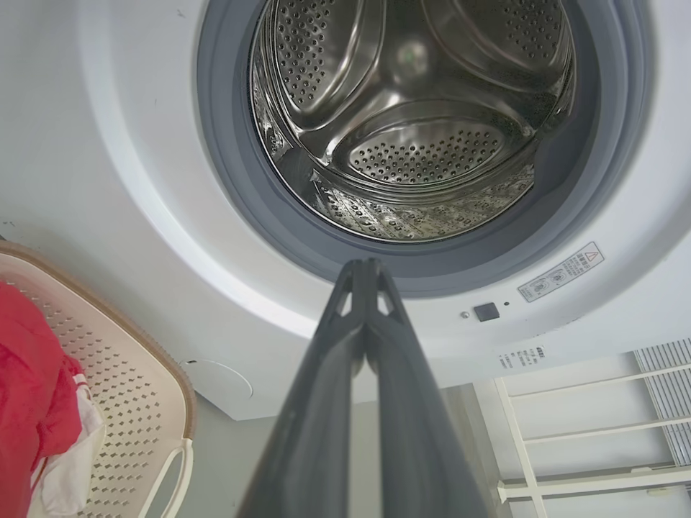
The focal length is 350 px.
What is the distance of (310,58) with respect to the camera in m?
0.609

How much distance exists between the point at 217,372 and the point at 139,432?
0.110m

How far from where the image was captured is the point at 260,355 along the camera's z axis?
0.465m

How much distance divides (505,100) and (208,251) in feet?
1.750

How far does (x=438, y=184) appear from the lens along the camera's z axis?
71.8 centimetres

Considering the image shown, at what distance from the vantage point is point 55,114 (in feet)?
0.992

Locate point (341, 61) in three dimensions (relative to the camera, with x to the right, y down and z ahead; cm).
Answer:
(-0.7, -34.1, 59.9)

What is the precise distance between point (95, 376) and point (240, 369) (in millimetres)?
164

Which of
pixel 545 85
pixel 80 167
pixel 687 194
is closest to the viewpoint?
pixel 687 194

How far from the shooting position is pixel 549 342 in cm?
36.2

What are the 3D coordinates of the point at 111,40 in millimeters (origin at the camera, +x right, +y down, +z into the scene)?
(-180, -169, 273)

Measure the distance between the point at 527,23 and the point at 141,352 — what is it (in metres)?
0.679

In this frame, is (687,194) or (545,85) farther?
(545,85)

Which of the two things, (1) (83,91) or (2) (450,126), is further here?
(2) (450,126)

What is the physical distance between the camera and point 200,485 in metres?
0.553

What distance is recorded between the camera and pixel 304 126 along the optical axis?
0.682 m

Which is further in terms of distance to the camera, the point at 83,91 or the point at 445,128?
the point at 445,128

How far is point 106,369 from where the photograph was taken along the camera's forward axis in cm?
42.6

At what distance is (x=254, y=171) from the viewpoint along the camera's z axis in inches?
13.82

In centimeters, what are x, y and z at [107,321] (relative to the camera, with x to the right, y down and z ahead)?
(-25.0, 6.5, 38.8)

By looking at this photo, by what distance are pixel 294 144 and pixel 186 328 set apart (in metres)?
0.390

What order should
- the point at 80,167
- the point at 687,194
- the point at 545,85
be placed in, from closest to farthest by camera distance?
the point at 687,194 → the point at 80,167 → the point at 545,85

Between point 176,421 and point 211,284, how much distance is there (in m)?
0.169
